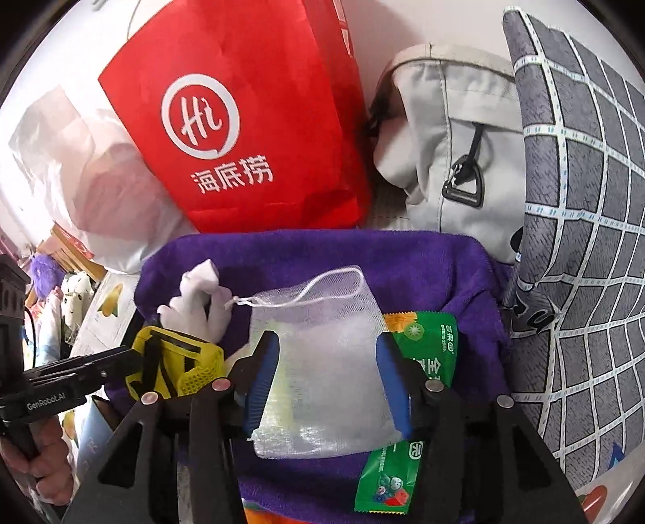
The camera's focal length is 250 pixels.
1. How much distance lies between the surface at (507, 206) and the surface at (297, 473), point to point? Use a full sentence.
The surface at (507, 206) and the surface at (297, 473) sit about 9.4 inches from each other.
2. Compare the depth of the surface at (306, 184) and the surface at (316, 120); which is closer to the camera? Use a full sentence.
For the surface at (306, 184) versus the surface at (316, 120), closer to the camera is the surface at (316, 120).
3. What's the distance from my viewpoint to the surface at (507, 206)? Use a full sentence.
The surface at (507, 206) is at a depth of 5.6 inches.
